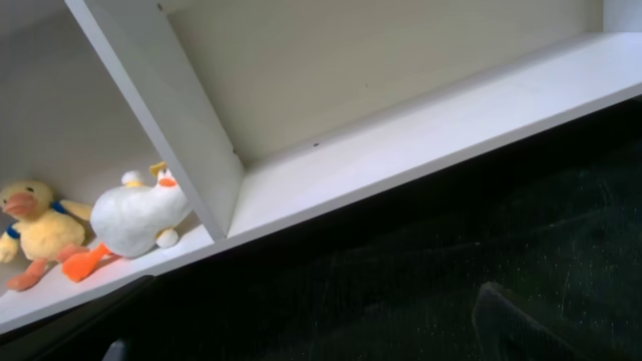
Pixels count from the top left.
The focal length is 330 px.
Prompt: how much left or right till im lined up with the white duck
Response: 0.191 meters left

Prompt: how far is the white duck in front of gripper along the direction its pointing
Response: 0.208 meters

